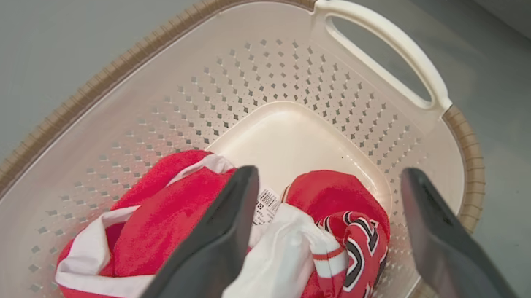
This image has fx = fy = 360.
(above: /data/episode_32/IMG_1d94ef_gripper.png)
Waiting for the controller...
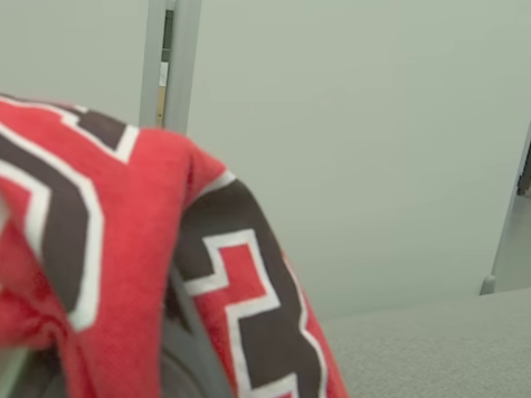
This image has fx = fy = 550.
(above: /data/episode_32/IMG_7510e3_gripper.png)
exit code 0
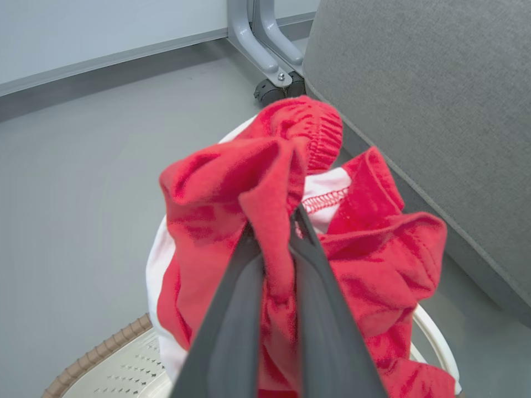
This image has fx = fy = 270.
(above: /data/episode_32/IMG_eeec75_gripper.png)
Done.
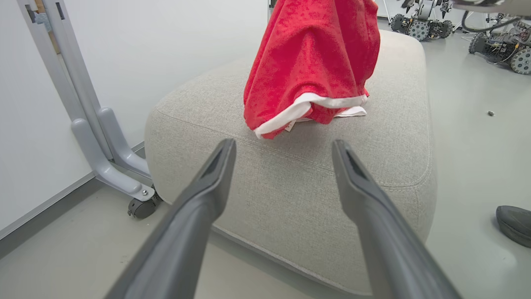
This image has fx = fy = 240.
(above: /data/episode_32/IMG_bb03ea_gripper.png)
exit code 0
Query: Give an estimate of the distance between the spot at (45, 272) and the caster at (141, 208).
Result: A string stretched from the spot at (45, 272) to the caster at (141, 208) would measure 0.230 metres.
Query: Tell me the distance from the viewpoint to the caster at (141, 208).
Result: From where the picture was taken, the caster at (141, 208) is about 0.652 metres away.
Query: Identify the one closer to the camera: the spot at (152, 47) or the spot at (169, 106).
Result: Of the two, the spot at (152, 47) and the spot at (169, 106), the one nearest the camera is the spot at (169, 106).
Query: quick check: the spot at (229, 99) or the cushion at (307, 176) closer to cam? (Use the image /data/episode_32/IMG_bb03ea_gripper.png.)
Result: From the camera's viewpoint, the closer of the spot at (229, 99) and the cushion at (307, 176) is the cushion at (307, 176).
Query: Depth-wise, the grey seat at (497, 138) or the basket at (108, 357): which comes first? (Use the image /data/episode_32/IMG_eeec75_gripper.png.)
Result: In the depth comparison of the grey seat at (497, 138) and the basket at (108, 357), the closer one is the basket.
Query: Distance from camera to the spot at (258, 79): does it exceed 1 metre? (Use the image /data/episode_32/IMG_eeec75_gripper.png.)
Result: Nope
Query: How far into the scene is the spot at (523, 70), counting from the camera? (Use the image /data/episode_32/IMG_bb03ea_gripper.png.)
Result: The camera depth at the spot at (523, 70) is 1.697 metres.
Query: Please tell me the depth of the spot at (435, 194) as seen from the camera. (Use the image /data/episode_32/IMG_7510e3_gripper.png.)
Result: The distance from the camera to the spot at (435, 194) comes out to 1.328 metres.
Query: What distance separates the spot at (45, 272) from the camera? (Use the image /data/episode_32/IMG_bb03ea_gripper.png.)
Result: As far as I can tell, the spot at (45, 272) is 0.549 metres from the camera.
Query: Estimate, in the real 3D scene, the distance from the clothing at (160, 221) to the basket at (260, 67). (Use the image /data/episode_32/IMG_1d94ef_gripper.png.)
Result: The Euclidean distance from the clothing at (160, 221) to the basket at (260, 67) measures 0.150 metres.
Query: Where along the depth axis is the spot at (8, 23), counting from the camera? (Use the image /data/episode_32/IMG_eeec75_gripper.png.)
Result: The spot at (8, 23) lies at roughly 0.369 metres from the camera.
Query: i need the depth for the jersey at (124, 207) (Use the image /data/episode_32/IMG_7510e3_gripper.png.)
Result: The camera is separated from the jersey at (124, 207) by 0.071 metres.
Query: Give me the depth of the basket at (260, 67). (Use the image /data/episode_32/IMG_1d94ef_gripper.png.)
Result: The camera sees the basket at (260, 67) at a depth of 0.314 metres.
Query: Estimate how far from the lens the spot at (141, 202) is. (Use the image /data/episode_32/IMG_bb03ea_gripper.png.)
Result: Looking through the camera, the spot at (141, 202) is about 0.646 metres away.
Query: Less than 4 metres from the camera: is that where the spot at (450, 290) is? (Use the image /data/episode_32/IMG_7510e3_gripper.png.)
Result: Yep
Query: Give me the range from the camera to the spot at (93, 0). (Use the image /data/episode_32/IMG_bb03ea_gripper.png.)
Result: The spot at (93, 0) is at a depth of 0.551 metres.
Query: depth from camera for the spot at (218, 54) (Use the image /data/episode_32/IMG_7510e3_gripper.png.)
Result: The picture puts the spot at (218, 54) at a depth of 0.874 metres.
